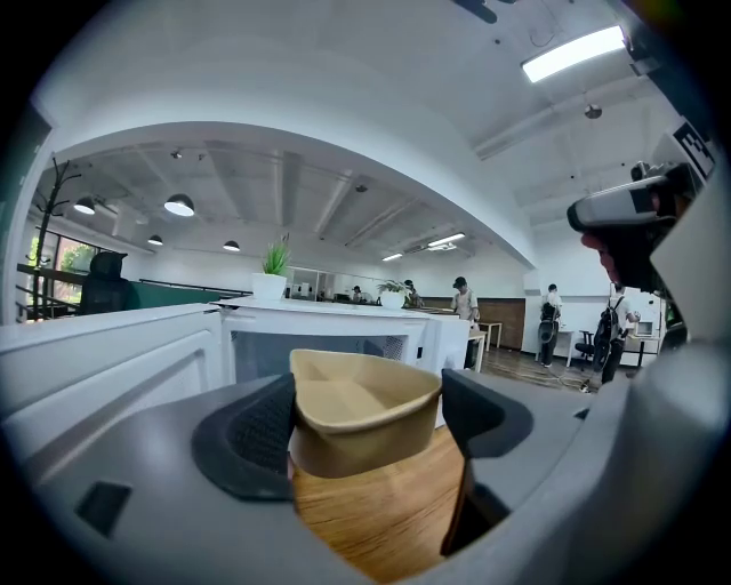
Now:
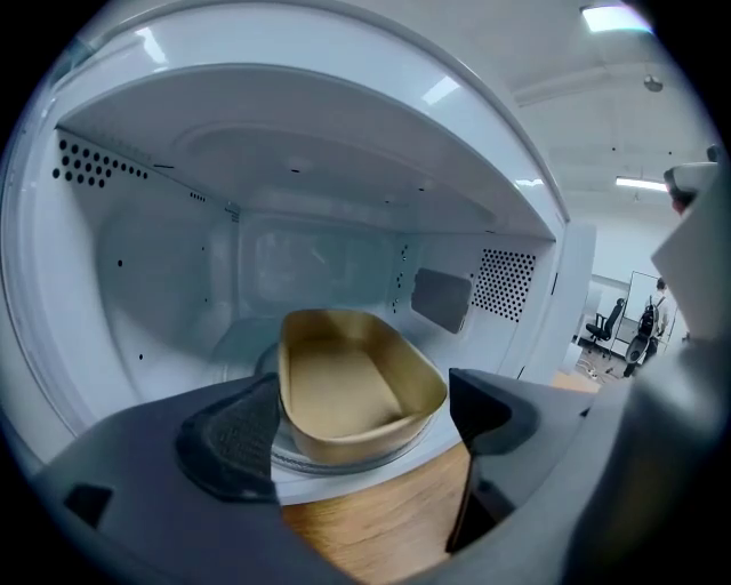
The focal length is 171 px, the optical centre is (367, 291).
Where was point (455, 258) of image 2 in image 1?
[378, 337]
